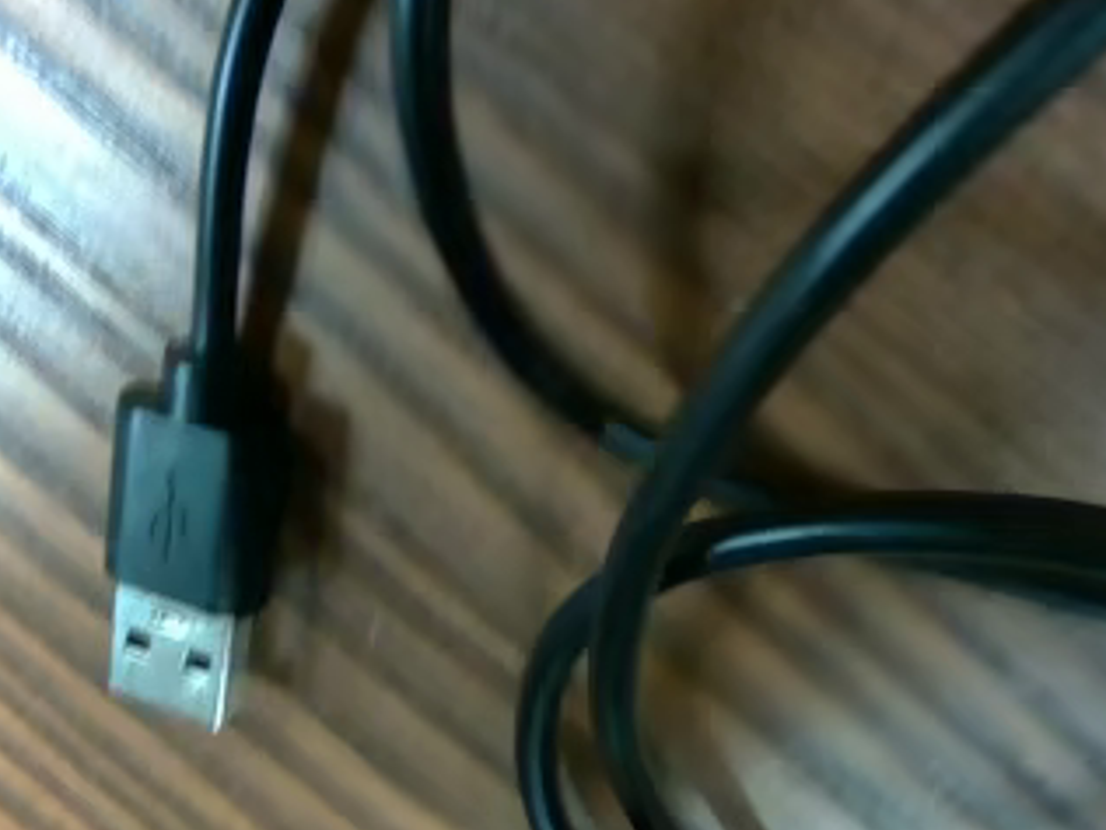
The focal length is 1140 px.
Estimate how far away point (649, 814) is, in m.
0.10
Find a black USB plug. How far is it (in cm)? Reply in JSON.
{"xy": [201, 443], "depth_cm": 9.3}
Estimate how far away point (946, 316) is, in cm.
7.9
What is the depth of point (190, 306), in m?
0.10
